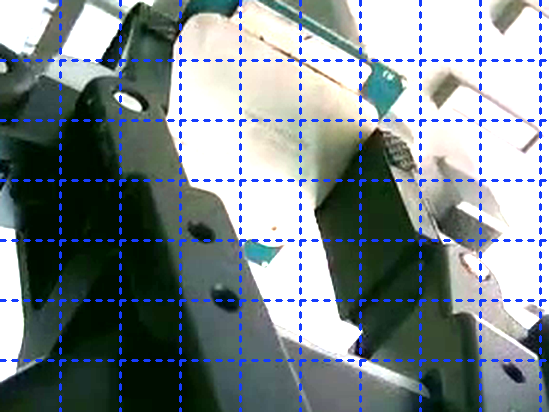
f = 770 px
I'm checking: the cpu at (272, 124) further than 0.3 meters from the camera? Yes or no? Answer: No.
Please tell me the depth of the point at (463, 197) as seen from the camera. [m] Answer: About 0.384 meters.
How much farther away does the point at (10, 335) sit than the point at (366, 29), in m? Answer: by 0.103 meters
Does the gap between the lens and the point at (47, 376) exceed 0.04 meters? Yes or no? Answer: Yes.
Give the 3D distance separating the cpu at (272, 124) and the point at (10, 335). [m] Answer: They're about 0.374 meters apart.
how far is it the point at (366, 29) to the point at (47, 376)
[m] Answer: Roughly 0.320 meters in a straight line.
